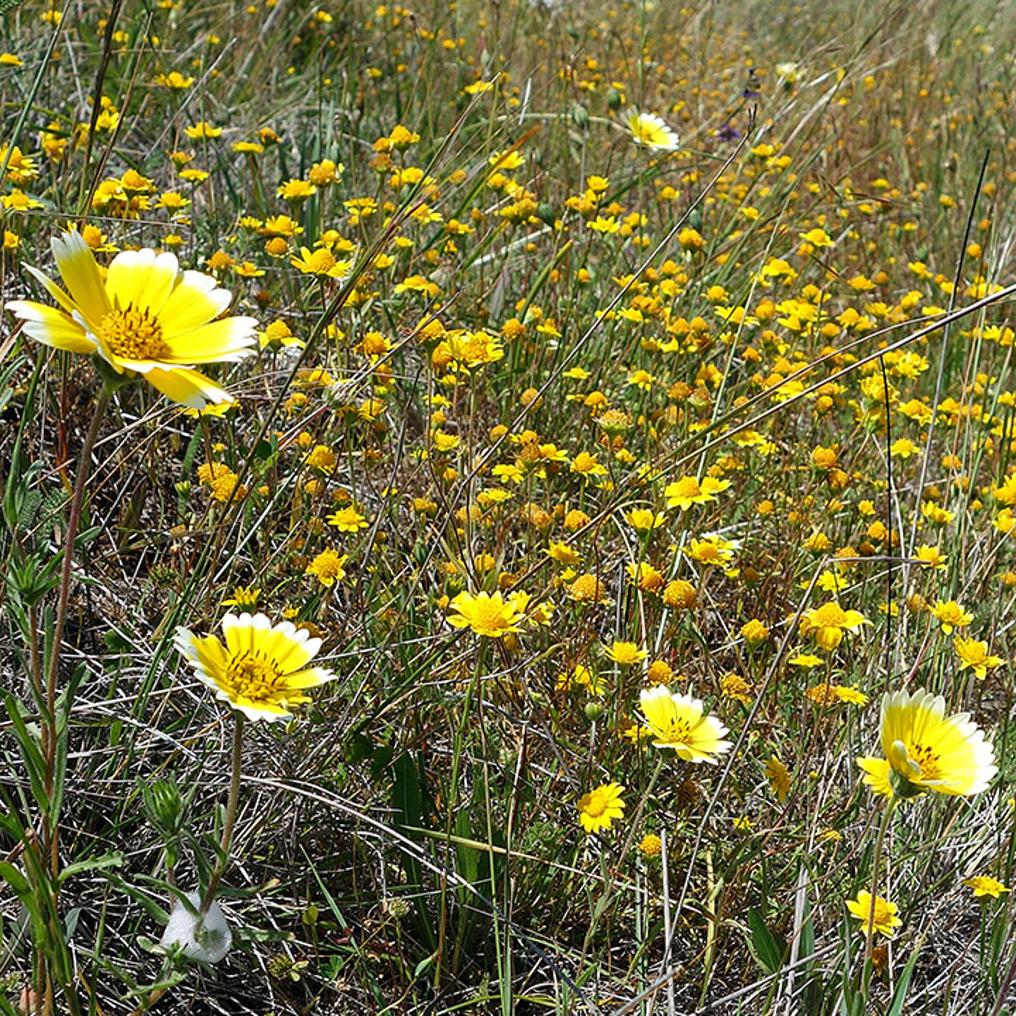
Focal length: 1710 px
Going straight from the yellow disc floret @ (133, 335) to the thin flower stem @ (58, 627) covers 56 millimeters.
Measured from the camera, the point at (282, 737) is 431 millimeters away.
The estimated depth of the large daisy-like flower @ (140, 318) from the camera is 325 millimeters.
Of the two, the point at (380, 742) and the thin flower stem @ (58, 627), the farther is the point at (380, 742).
